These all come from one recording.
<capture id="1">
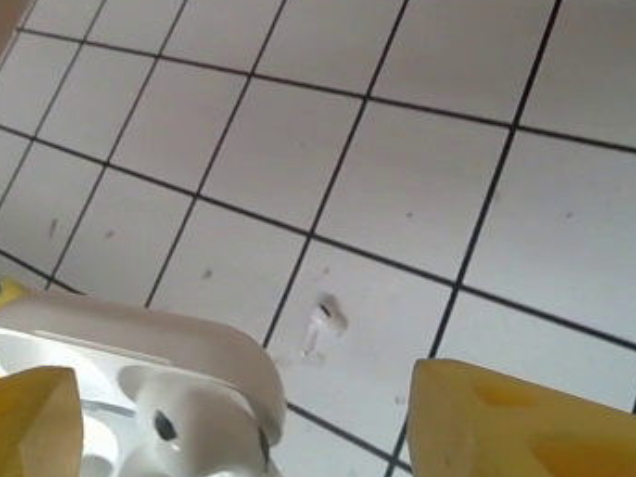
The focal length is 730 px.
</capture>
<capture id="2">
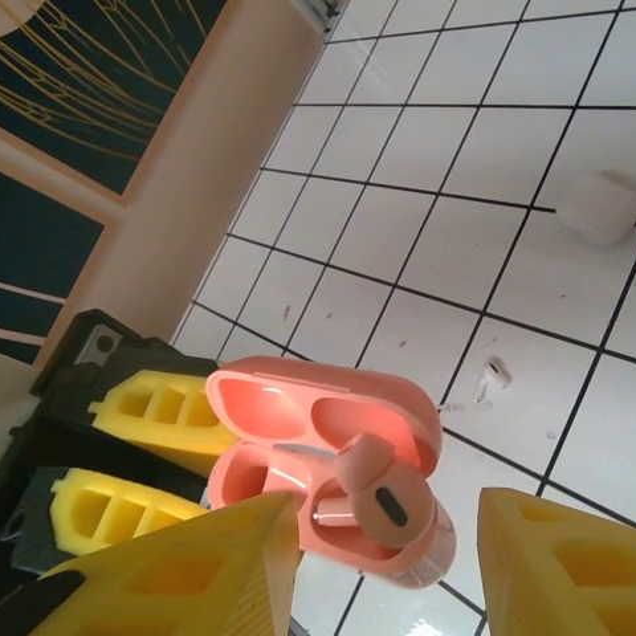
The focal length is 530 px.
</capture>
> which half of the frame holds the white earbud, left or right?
Right
